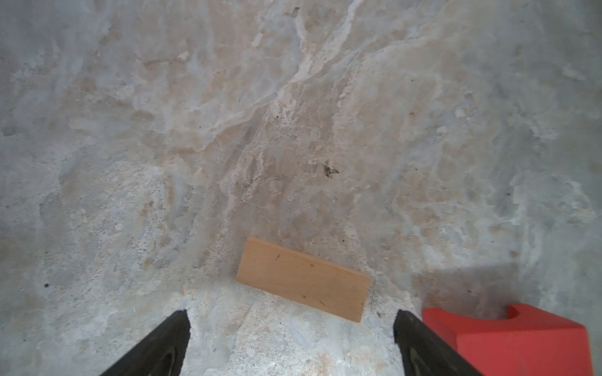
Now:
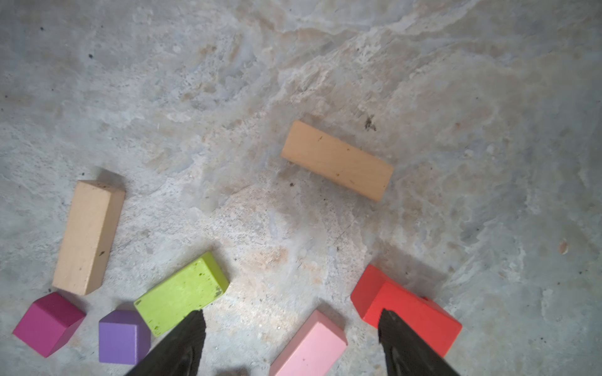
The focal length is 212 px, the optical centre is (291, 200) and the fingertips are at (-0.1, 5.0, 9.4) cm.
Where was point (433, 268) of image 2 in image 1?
[493, 265]
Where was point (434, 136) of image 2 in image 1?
[397, 139]
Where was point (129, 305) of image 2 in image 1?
out of view
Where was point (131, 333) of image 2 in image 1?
out of view
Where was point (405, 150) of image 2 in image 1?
[379, 170]
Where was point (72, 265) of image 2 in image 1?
out of view
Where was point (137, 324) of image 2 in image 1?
out of view
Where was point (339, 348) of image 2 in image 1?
out of view
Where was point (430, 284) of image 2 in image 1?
[504, 286]
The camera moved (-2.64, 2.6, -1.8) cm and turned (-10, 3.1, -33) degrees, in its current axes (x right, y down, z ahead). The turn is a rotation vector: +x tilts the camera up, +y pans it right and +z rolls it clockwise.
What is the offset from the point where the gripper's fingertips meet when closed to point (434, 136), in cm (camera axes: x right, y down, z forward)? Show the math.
Same point in image 1: (397, 139)
Lens distortion: small
Without the rotation = (397, 139) rotated by (10, -3.1, 33) degrees = (414, 168)
Disparity in y = 168 - 136 = 32 px
Pixels from centre = 168 - 200 = -32 px
Depth = (focal length * move down - pixels from centre * move ahead) / disparity = (212 * 2.6 - (-32) * (-1.8)) / 32 = (551.2 - 57.6) / 32 = 493.6 / 32 = 15.4 cm
Right of the camera ≈ 10.4 cm
Down from the camera ≈ -4.4 cm
From the fingertips = (right, down, depth) - fingertips = (10.4, -4.4, 15.4) - (-0.1, 5.0, 9.4) = (10.5, -9.4, 6.0) cm
Between the fingers? no
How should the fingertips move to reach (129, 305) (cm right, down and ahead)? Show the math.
Same point in image 1: out of view, so can't triangulate
Estimated depth ≈ 16.8 cm
Right of the camera ≈ -12.9 cm
Down from the camera ≈ 7.8 cm
From the fingertips = (right, down, depth) - fingertips = (-12.9, 7.8, 16.8) - (-0.1, 5.0, 9.4) = (-12.8, 2.8, 7.4) cm
Between the fingers? no
